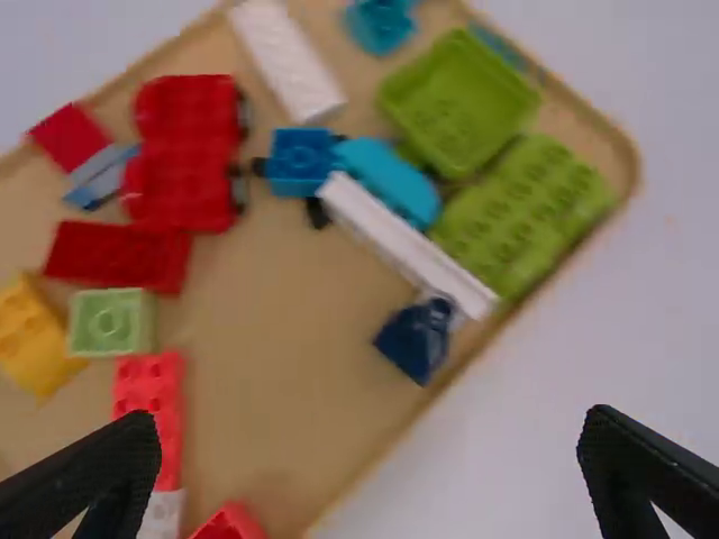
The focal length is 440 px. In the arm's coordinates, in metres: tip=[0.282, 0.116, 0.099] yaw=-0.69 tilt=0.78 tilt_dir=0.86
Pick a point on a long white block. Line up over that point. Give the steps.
Long white block: pixel (400, 237)
Going straight down, the gripper lands at: (366, 424)
Gap right in the picture: about 0.017 m
Gap up in the picture: about 0.085 m
Picture right, in the arm's axes = (cos(yaw), sin(yaw)) = (cos(-0.69), sin(-0.69)) = (0.771, -0.637)
Picture up, in the arm's axes = (-sin(yaw), cos(yaw)) = (0.637, 0.771)
Move = gap right * picture right + gap up * picture up = 0.017 * (0.771, -0.637) + 0.085 * (0.637, 0.771) = (0.067, 0.055) m
New position = tip + move = (0.282, 0.116) + (0.067, 0.055) = (0.349, 0.171) m
Distance to move = sqrt(0.067^2 + 0.055^2) = 0.087 m
Lined up before moving (within 0.02 m)? 0.087 >= 0.02, so no
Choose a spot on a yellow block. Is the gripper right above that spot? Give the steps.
Yellow block: pixel (32, 337)
Going straight down, the gripper lands at: (366, 424)
Gap right in the picture: about -0.165 m
Gap up in the picture: about 0.041 m
Picture right, in the arm's axes = (cos(yaw), sin(yaw)) = (cos(-0.69), sin(-0.69)) = (0.771, -0.637)
Picture up, in the arm's axes = (-sin(yaw), cos(yaw)) = (0.637, 0.771)
Move = gap right * picture right + gap up * picture up = -0.165 * (0.771, -0.637) + 0.041 * (0.637, 0.771) = (-0.101, 0.137) m
New position = tip + move = (0.282, 0.116) + (-0.101, 0.137) = (0.181, 0.253) m
Distance to move = sqrt((-0.101)^2 + 0.137^2) = 0.170 m
Lined up (within 0.02 m)? 0.170 >= 0.02, so no
